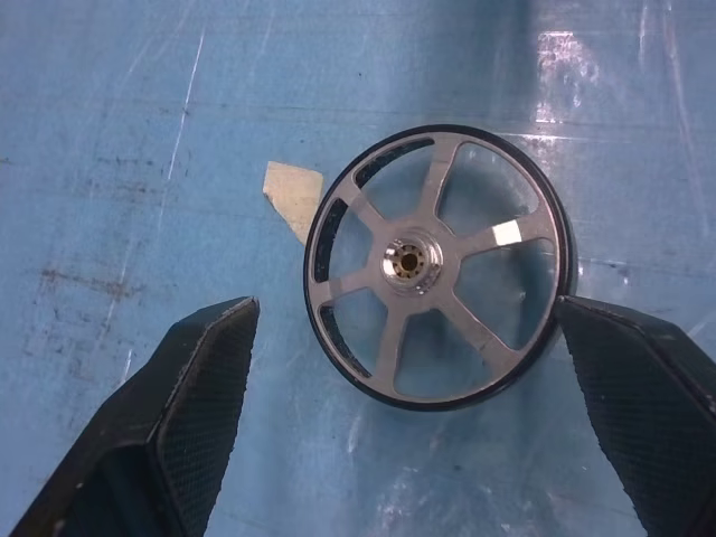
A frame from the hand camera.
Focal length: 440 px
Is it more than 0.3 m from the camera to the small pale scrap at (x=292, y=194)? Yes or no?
no

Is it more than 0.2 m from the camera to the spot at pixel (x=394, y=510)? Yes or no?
no

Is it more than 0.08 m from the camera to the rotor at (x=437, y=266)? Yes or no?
yes

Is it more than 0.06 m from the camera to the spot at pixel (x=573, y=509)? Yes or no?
yes

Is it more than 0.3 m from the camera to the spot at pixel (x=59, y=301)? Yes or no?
no

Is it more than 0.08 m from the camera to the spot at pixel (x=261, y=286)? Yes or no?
yes

